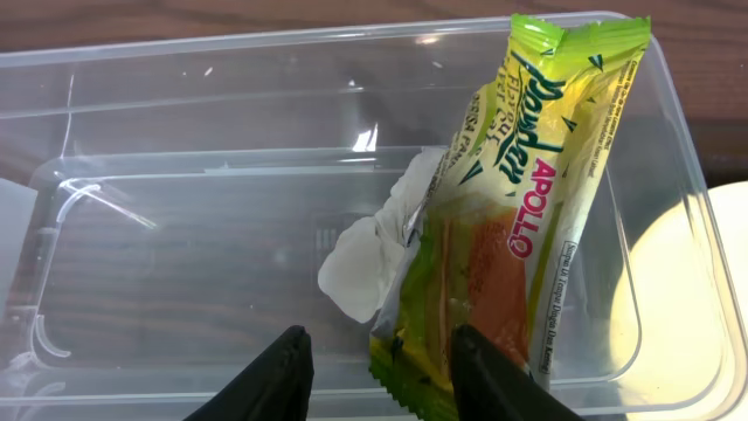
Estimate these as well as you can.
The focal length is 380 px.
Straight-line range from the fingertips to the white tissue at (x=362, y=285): 0.11 m.
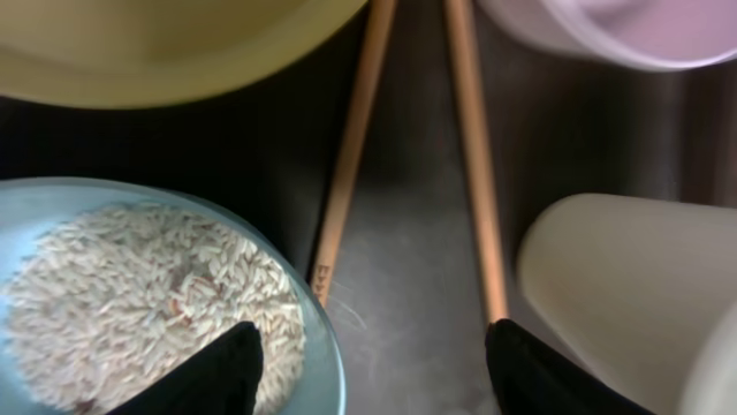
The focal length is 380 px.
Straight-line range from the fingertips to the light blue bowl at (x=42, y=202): 0.10 m.
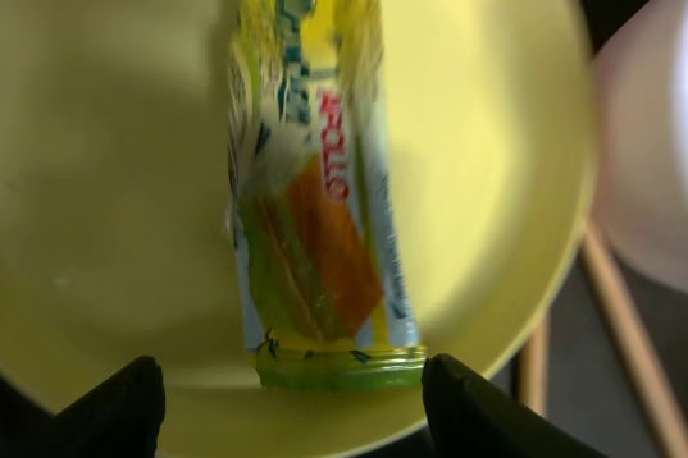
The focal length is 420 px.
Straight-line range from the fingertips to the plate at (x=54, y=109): 0.10 m.
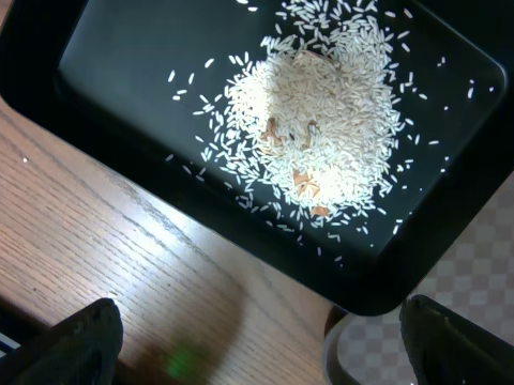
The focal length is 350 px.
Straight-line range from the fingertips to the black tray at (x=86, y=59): 0.20 m.
